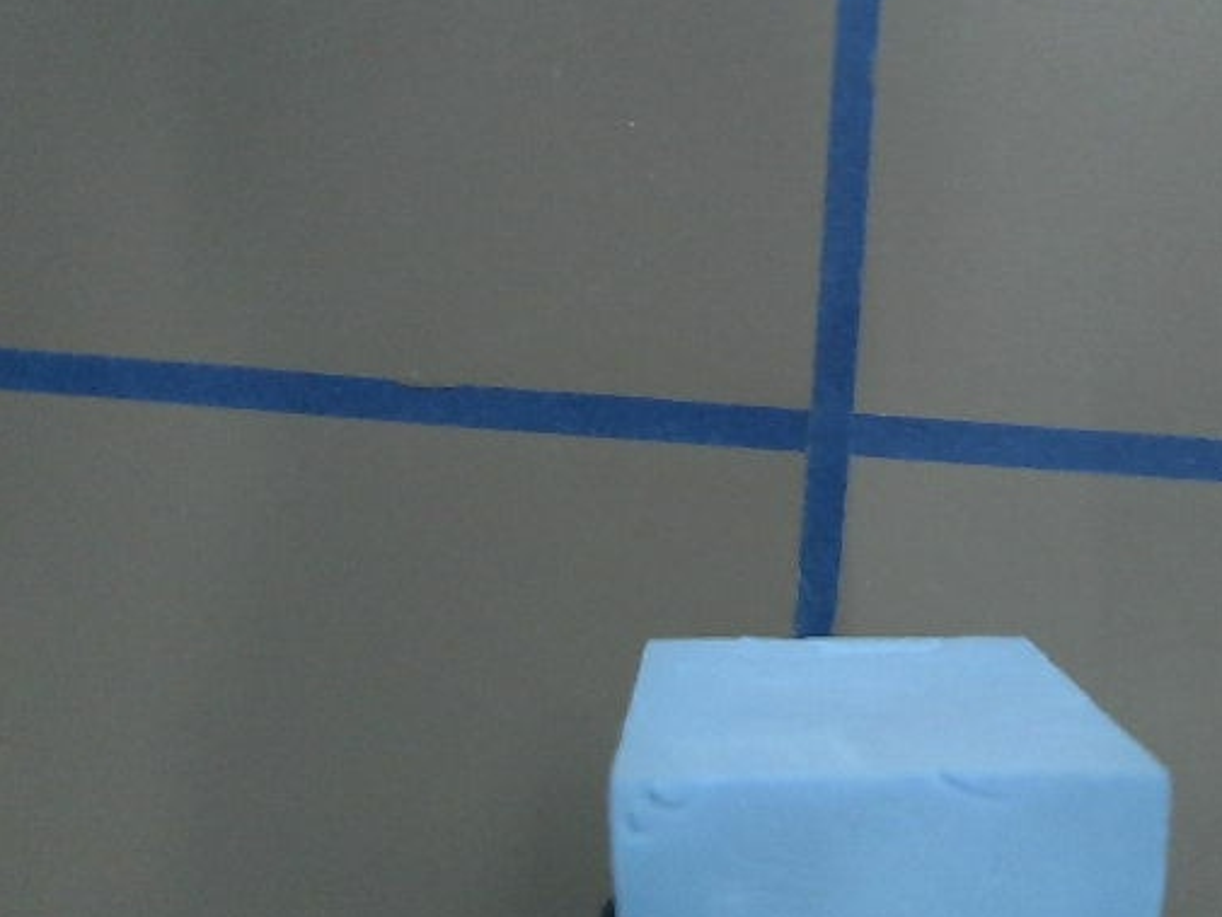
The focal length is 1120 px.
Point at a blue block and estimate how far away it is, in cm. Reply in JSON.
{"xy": [804, 782], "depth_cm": 12.2}
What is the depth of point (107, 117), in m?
0.264
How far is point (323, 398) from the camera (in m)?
0.260
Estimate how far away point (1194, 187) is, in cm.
25.4
